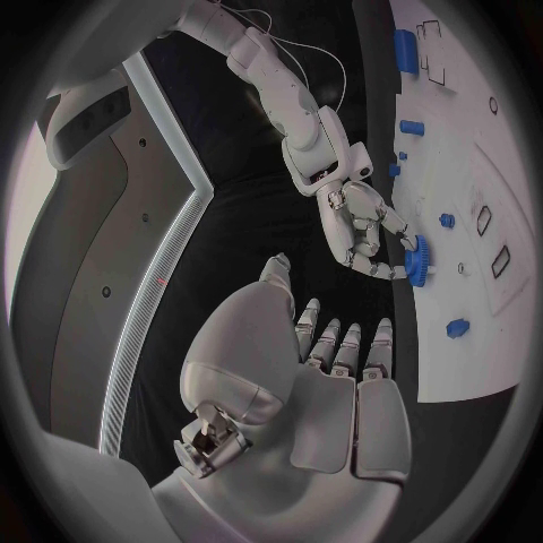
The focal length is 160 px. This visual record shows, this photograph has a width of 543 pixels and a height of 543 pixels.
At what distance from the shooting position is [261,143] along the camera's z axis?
1.225m

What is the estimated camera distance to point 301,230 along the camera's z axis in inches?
36.94

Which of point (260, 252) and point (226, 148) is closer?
point (260, 252)

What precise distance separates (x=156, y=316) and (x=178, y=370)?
58.3 centimetres

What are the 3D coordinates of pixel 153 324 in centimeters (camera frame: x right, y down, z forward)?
(-110.0, 38.4, 108.7)

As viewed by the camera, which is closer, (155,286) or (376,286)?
(376,286)

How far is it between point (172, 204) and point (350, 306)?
64.20 inches

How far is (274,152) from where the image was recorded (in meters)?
1.267

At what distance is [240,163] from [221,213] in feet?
1.585

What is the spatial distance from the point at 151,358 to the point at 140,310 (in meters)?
0.344

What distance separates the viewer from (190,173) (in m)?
1.369

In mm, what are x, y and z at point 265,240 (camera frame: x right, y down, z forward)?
(-59, -170, 1017)

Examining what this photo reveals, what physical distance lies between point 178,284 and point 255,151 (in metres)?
1.235

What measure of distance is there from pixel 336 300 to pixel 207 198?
1659 millimetres

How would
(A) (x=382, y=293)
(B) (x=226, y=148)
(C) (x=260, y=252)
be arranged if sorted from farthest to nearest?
(B) (x=226, y=148) → (C) (x=260, y=252) → (A) (x=382, y=293)

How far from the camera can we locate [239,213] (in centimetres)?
129.0

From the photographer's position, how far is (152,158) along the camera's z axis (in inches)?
38.58

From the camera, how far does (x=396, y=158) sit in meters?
0.247

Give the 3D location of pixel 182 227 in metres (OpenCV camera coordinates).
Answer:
(-0.945, -0.362, 1.374)

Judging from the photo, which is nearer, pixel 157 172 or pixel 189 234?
pixel 157 172

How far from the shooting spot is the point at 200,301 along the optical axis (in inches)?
38.91

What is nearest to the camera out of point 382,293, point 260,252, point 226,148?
point 382,293

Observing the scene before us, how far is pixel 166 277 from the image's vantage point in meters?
1.242
